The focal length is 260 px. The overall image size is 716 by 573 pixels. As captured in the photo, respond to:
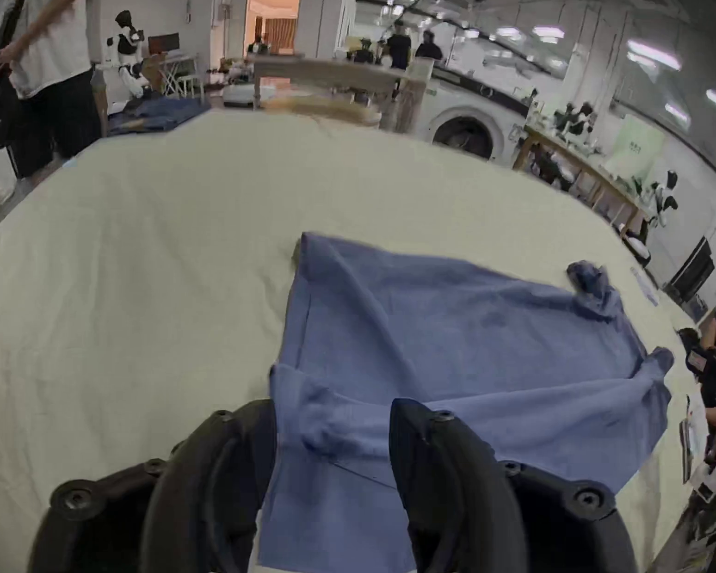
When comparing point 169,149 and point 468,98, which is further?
point 468,98

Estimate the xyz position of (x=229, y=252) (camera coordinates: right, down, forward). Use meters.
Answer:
(-0.133, -0.036, 0.251)

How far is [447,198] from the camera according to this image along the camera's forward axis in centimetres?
45.7

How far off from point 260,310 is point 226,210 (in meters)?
0.162

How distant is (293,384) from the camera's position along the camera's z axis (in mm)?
177

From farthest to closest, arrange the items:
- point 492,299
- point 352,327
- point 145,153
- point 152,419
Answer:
point 145,153 > point 492,299 > point 352,327 > point 152,419

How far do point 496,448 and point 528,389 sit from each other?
2.90 inches

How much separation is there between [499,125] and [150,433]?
5.271ft

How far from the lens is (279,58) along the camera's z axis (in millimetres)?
911

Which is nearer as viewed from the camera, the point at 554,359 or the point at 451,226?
the point at 554,359

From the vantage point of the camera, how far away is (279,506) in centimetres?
12.4

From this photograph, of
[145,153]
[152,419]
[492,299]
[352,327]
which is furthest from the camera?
[145,153]

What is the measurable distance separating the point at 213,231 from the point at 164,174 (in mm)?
202

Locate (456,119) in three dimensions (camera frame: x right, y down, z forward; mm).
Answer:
(518, -833, 1106)

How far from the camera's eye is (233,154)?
40.8cm

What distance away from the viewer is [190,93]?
2646mm

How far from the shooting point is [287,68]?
3.166ft

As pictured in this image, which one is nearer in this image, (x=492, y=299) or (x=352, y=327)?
(x=352, y=327)

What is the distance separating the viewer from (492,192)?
1.837ft

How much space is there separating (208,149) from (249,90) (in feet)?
10.126

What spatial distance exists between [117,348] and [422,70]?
1504 millimetres

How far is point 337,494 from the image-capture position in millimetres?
139

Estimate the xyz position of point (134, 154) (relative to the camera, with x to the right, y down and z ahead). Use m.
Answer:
(-0.451, -0.277, 0.361)
